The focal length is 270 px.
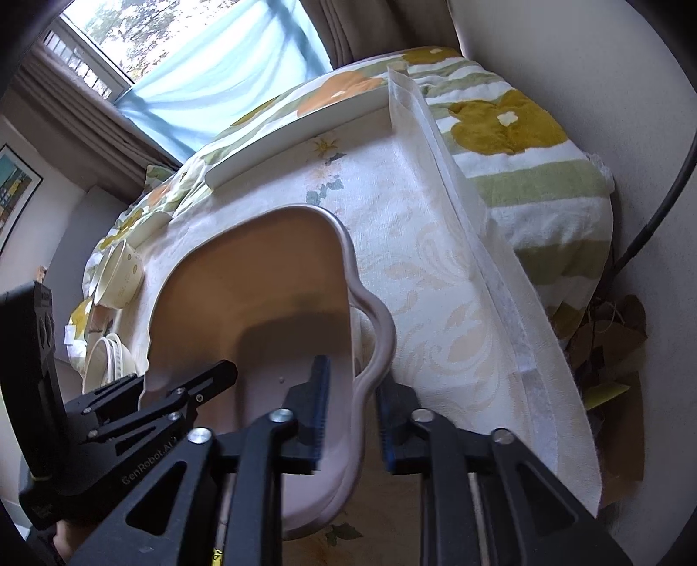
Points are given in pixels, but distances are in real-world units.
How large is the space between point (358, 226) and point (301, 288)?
0.180 feet

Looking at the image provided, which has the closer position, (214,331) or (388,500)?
(388,500)

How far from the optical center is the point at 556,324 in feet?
1.21

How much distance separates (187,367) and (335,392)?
89 millimetres

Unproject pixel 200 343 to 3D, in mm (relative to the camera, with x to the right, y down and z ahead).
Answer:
(-92, 28, 146)

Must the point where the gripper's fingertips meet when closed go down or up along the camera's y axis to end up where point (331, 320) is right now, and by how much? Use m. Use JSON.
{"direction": "up", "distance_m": 0.024}

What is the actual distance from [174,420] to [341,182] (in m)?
0.19

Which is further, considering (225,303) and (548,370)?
(225,303)

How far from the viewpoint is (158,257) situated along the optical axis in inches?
11.43

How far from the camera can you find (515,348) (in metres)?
0.09

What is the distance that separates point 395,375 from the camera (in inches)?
4.77

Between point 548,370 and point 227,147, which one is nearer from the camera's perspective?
point 548,370

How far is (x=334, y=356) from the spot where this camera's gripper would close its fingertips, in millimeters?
12

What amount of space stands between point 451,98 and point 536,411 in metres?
0.62

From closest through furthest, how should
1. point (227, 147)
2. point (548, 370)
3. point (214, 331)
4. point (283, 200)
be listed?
1. point (548, 370)
2. point (214, 331)
3. point (283, 200)
4. point (227, 147)

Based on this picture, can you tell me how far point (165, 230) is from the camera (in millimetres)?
301

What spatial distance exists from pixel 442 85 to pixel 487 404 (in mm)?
692

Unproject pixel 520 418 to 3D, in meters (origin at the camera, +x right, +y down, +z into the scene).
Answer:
(0.070, 0.050, 0.085)

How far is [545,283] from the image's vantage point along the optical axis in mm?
316

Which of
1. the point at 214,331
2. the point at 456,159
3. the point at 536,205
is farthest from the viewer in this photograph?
the point at 456,159

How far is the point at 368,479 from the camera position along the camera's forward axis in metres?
0.10

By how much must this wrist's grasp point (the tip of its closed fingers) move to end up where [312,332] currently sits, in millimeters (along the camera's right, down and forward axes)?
(-21, -17, 18)

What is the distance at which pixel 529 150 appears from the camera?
0.30 meters

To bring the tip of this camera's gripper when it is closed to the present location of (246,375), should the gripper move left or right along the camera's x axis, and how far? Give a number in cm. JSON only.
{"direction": "left", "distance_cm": 6.3}

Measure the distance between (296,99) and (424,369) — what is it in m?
0.93

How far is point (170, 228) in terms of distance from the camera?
29.6 cm

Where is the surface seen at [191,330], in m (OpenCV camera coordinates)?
(-0.096, 0.020, 0.142)
